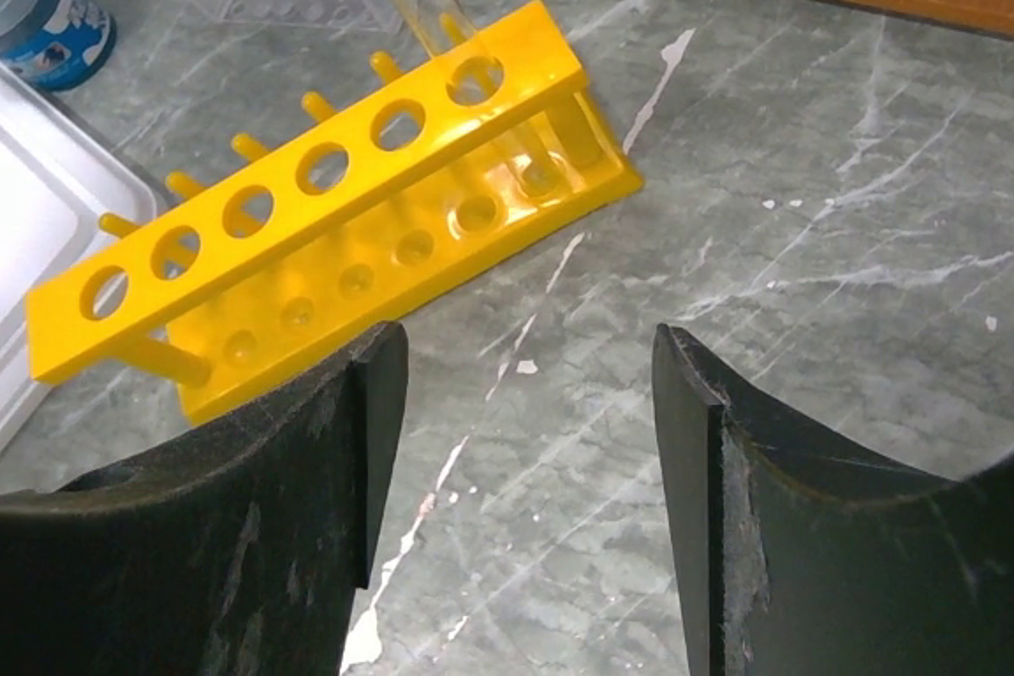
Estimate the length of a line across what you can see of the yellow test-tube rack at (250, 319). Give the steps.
Physical size ≈ 22.7 cm
Opposite edges: (36, 377), (587, 78)
Size in pixels = √((587 − 36)² + (377 − 78)²) = 627 px
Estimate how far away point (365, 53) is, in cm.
41.7
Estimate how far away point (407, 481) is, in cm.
31.7
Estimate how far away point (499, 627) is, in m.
0.28
